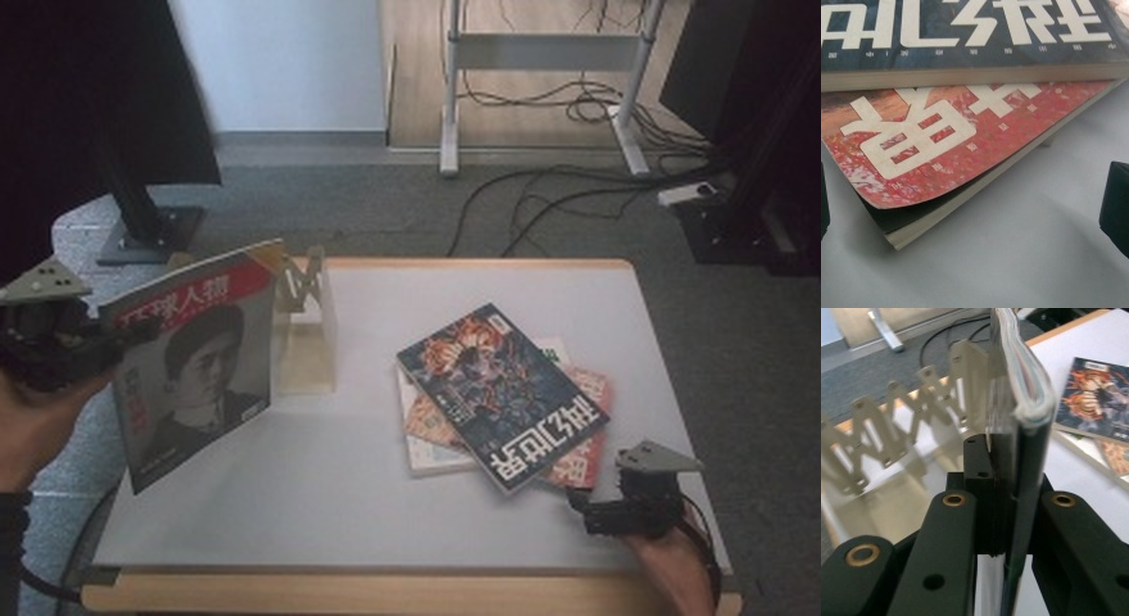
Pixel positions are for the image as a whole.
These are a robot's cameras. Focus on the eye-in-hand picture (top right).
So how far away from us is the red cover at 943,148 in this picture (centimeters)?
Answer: 9.5 cm
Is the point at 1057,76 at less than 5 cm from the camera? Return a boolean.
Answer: false
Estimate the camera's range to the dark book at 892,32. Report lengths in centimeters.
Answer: 11.2 cm
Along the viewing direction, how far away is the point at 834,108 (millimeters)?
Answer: 99 mm
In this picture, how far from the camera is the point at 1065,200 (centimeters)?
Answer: 11.8 cm
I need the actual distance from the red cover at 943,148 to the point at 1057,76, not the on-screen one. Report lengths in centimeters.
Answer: 5.3 cm
